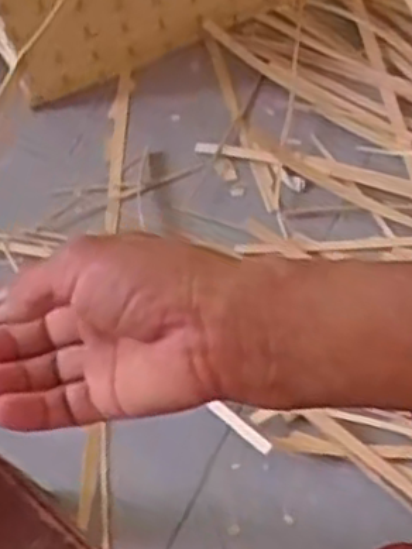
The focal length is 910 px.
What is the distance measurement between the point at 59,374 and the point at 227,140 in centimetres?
61.7

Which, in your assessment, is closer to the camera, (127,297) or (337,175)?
(127,297)

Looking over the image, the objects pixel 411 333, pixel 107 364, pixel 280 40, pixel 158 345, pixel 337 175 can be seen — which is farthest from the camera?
pixel 280 40

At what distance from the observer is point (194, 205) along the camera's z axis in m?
0.980

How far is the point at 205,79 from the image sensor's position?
104.9 centimetres

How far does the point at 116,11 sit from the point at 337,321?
30.32 inches

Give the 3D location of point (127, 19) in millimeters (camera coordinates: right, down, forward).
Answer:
(-86, -283, 1029)

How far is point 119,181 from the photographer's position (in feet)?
3.345

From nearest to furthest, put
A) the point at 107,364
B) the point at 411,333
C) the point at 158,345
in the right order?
the point at 411,333, the point at 158,345, the point at 107,364

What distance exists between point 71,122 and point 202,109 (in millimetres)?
156

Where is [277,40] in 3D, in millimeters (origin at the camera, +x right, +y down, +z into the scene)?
(83, -270, 1056)

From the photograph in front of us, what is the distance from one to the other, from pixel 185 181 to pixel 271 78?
0.516ft

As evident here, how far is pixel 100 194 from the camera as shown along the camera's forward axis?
3.317ft

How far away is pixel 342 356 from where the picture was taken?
1.087 feet

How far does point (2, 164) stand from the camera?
3.285 feet

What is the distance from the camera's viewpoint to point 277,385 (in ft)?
1.126

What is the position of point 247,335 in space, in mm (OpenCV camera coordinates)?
(16, 23, 340)

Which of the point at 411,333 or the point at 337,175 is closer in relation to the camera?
the point at 411,333

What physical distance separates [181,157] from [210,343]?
0.691m

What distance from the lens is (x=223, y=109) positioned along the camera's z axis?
102.6cm

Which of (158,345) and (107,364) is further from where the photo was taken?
(107,364)

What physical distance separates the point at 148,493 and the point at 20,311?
480 mm

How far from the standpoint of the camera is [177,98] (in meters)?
1.047
